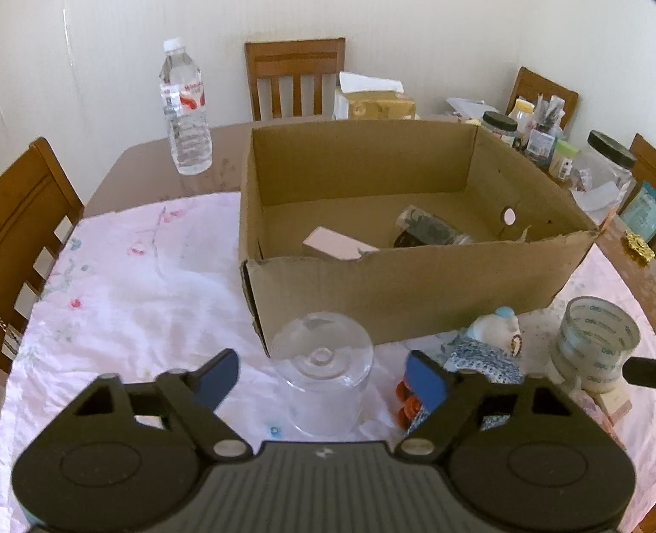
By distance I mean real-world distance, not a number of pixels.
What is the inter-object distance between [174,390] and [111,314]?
0.802 ft

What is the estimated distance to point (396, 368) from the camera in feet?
0.77

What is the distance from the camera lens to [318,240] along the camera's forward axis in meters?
0.28

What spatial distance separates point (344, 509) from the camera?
0.04 m

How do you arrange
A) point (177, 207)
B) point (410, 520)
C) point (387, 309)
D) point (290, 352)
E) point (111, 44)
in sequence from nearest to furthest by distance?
point (410, 520)
point (290, 352)
point (387, 309)
point (177, 207)
point (111, 44)

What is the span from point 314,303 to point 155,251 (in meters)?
0.23

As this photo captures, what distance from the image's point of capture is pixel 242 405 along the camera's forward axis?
21.0 cm

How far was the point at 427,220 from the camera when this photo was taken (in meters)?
0.30

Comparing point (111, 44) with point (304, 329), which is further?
point (111, 44)

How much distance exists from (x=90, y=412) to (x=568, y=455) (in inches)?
4.77

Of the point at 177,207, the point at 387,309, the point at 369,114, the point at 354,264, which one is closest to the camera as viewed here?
the point at 354,264

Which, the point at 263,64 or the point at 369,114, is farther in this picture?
the point at 263,64

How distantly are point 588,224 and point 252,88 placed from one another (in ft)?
3.93

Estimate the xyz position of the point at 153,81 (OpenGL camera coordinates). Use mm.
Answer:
(-690, 746, -979)

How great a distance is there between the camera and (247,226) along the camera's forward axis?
0.18 m

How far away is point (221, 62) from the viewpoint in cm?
100.8

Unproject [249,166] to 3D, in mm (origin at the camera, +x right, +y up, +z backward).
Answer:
(-65, 84, -252)

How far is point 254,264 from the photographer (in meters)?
0.16

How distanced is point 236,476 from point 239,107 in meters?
1.35

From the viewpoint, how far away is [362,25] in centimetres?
99.5

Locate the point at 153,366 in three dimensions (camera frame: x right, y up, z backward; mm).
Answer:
(-143, -81, -224)

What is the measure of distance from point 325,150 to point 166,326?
0.25 meters

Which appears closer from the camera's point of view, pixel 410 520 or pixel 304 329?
pixel 410 520
